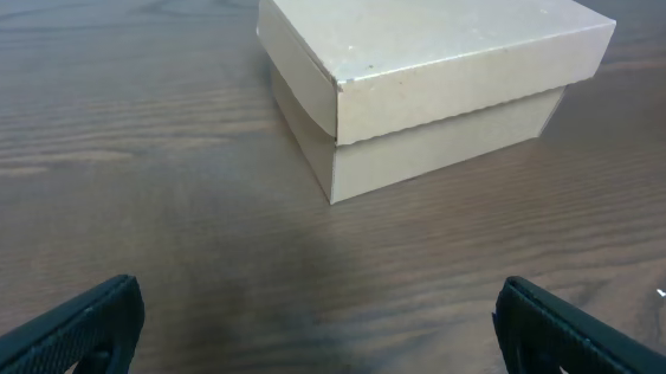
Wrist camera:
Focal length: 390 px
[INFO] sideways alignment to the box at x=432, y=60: Right 6.3 cm
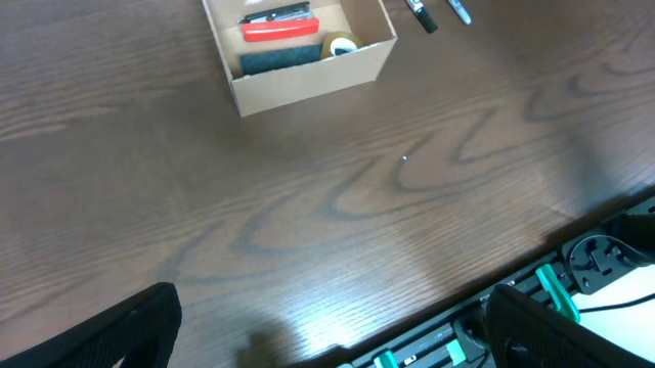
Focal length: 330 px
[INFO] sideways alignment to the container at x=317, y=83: Left 1.5 cm
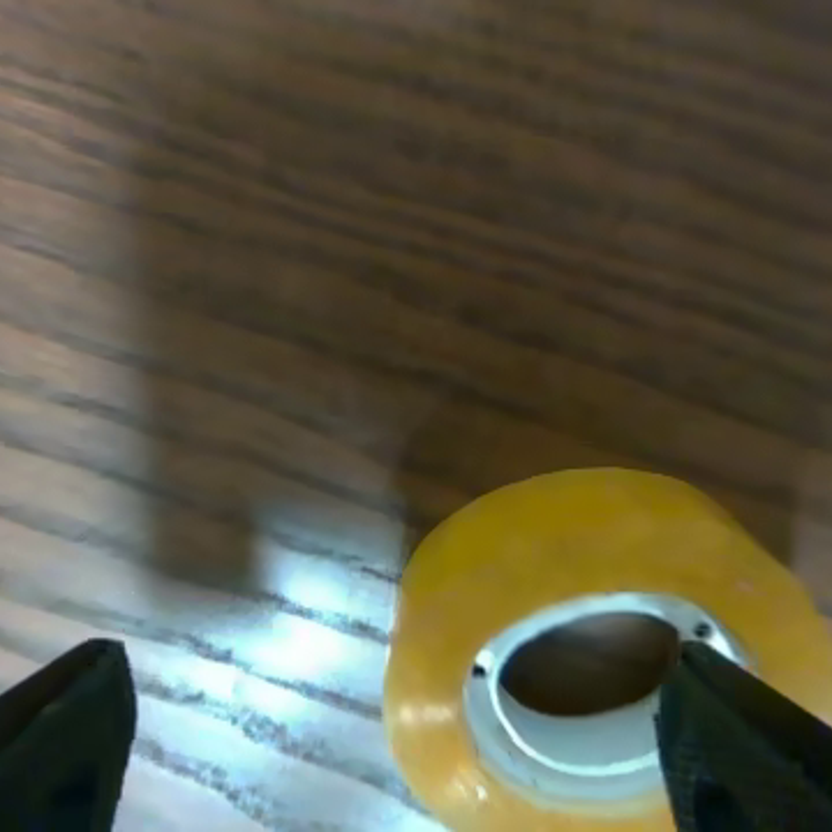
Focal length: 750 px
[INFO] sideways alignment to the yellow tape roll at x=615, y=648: Right 3.5 cm
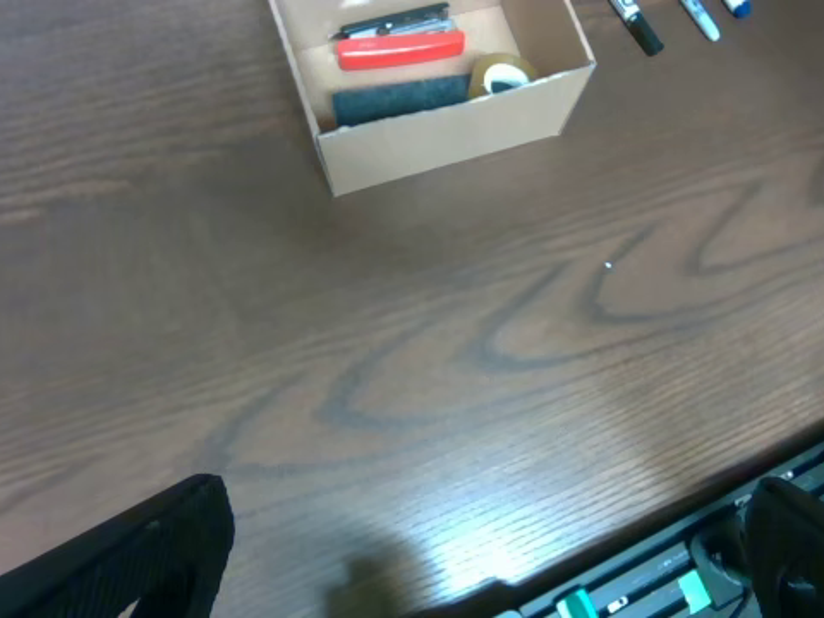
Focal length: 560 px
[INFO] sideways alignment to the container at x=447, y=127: Left 2.4 cm
